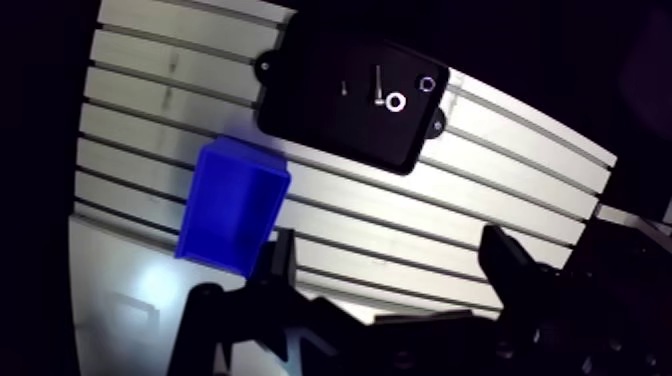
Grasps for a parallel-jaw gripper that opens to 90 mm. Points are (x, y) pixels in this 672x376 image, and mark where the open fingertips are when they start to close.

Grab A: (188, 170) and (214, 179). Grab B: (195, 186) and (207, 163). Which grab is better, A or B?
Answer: A

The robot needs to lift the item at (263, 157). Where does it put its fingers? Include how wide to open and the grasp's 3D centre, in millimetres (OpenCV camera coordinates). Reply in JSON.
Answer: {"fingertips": [[185, 193], [207, 201]], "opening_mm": 29, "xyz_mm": [-149, 6, 442]}

